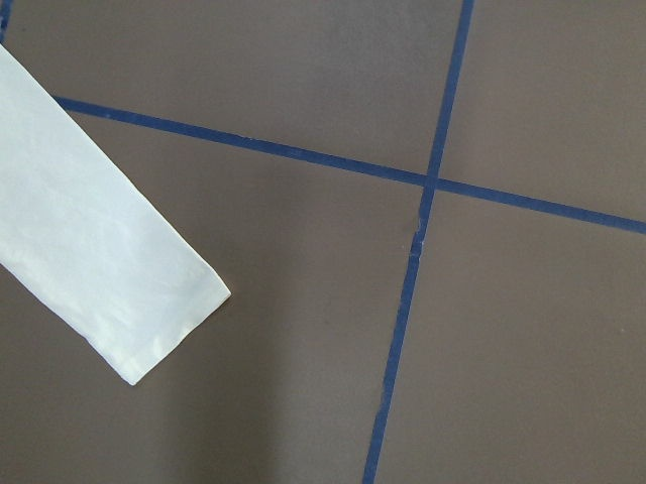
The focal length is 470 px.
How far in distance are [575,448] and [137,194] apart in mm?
435

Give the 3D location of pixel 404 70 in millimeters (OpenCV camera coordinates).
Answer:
(70, -151, 412)

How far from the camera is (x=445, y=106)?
1.345 ft

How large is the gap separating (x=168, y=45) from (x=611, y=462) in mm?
527

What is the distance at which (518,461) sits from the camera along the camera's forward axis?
39.6cm

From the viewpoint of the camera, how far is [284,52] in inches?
16.24

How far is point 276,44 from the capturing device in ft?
1.354

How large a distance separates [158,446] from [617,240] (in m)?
0.432

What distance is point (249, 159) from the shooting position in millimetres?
408

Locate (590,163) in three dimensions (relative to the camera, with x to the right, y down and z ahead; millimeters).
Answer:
(233, -67, 407)

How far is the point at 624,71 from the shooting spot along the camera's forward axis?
0.411 meters

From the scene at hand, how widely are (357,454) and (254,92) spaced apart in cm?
32.5

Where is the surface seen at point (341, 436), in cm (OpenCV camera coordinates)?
(1.5, 16.7, 39.7)

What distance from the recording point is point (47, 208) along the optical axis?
1.335 feet

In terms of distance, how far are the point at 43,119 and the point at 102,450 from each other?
292 mm

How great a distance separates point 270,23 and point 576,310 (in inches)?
14.43

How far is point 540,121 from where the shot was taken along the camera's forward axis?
1.342 ft

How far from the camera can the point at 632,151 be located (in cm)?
40.8
